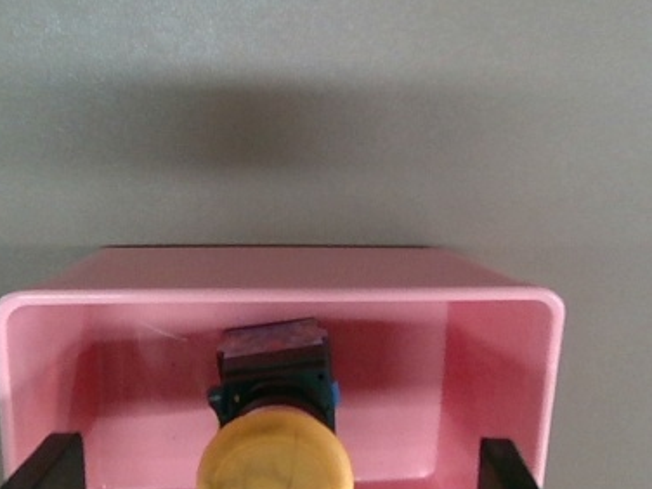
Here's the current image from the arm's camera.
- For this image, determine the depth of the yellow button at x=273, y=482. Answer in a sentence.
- The distance between the lens and the yellow button at x=273, y=482 is 166 mm.
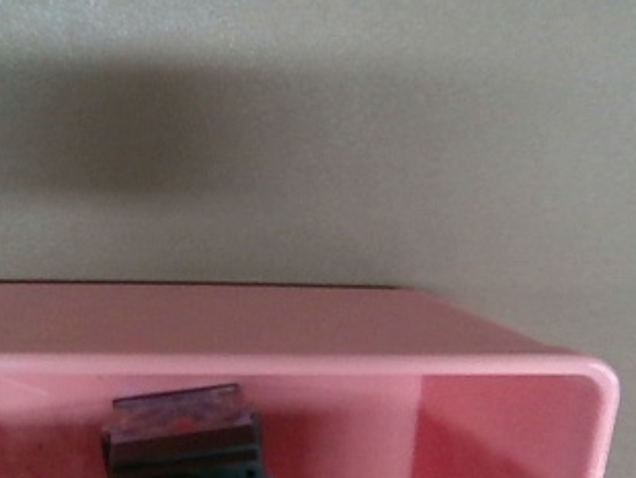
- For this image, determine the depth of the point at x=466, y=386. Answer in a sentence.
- The distance between the lens and the point at x=466, y=386 is 196 mm.
